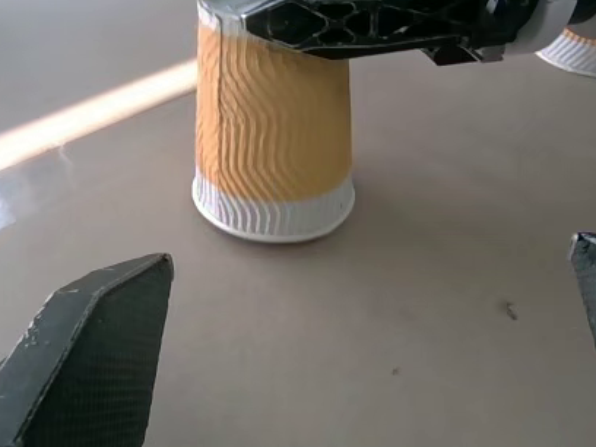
Question: Depth estimate for pixel (40, 234), please.
Answer: Around 0.241m.

Question: Check which of pixel (209, 50) and pixel (571, 79) is farther from the camera.
Answer: Pixel (571, 79).

Question: Checking: how far is pixel (409, 244) from my camera right now?
Answer: Around 0.235m.

Question: Between pixel (551, 73) and pixel (501, 34), which is at greater depth?
Answer: Pixel (551, 73).

Question: What's the distance to pixel (22, 392) from the camera position?
Answer: Around 0.062m.

